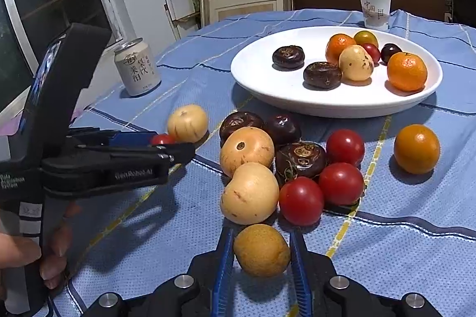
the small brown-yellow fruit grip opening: 2.4cm
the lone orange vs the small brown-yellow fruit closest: the small brown-yellow fruit
